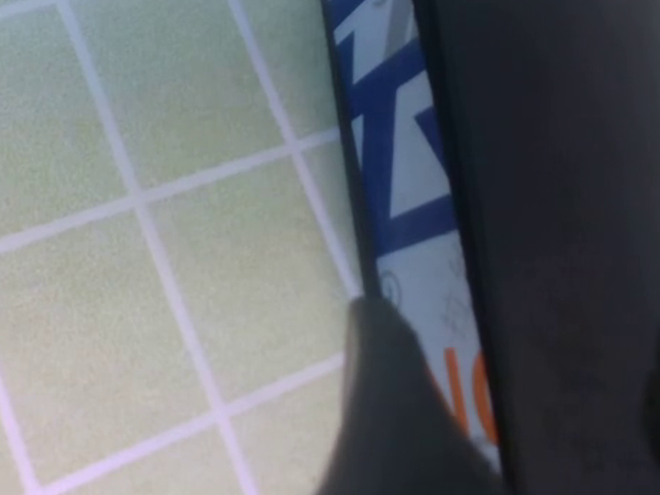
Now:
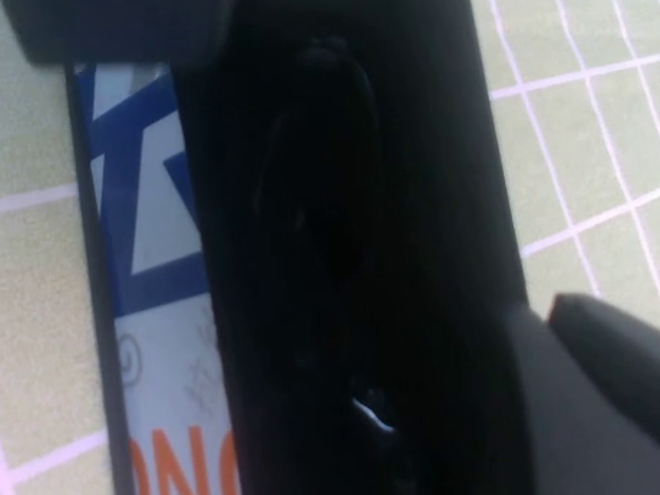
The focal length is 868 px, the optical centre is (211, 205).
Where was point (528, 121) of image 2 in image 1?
out of view
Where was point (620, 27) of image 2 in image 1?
out of view
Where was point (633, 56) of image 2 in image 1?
out of view
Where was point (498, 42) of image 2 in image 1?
out of view
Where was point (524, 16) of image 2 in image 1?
out of view
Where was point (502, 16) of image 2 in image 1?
out of view
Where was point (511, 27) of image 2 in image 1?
out of view
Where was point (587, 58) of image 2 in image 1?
out of view
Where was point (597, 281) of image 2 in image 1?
out of view
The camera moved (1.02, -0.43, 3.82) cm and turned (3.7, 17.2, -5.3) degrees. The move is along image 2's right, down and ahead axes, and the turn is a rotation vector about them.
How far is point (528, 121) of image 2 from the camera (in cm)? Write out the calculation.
In image 1: out of view, so can't triangulate
Depth by eye ≈ 27.1 cm
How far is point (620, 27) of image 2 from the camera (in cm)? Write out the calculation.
In image 1: out of view, so can't triangulate
Depth by eye ≈ 32.5 cm
